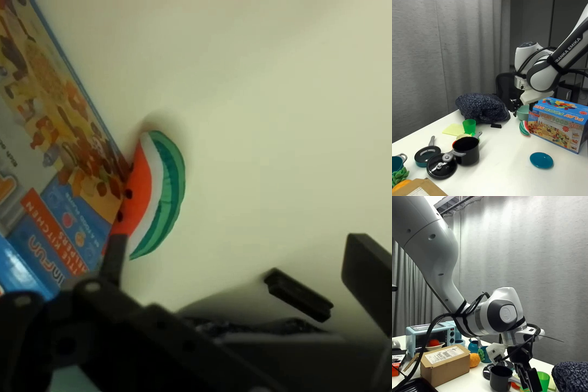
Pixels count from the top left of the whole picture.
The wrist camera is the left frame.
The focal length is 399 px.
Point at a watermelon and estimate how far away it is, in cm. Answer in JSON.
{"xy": [162, 190], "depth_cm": 31.1}
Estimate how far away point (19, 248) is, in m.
0.204
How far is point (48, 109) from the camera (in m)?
0.260
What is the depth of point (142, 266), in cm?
41.7
